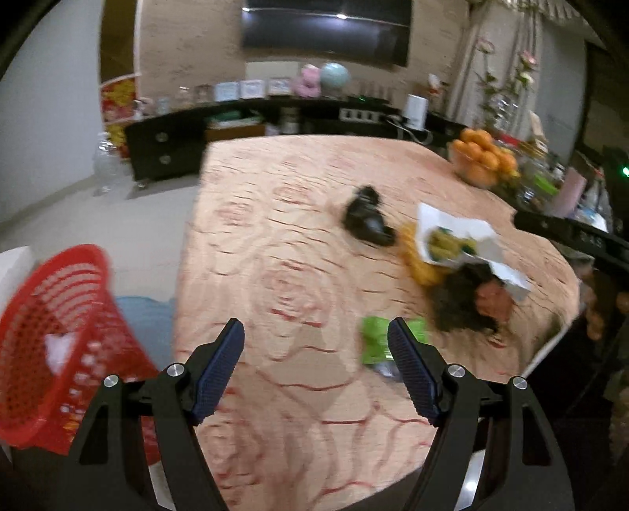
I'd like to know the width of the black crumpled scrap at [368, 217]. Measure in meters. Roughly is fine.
Looks like 0.05 m.
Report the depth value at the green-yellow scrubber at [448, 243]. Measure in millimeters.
It's about 222 mm away.
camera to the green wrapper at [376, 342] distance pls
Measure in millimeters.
172 mm from the camera.
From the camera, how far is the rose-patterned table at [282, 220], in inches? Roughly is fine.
Maybe 12 in.
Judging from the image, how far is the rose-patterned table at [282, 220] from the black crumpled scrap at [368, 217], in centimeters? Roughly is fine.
roughly 11 cm
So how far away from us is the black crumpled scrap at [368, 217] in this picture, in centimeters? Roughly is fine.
Maybe 27 cm.
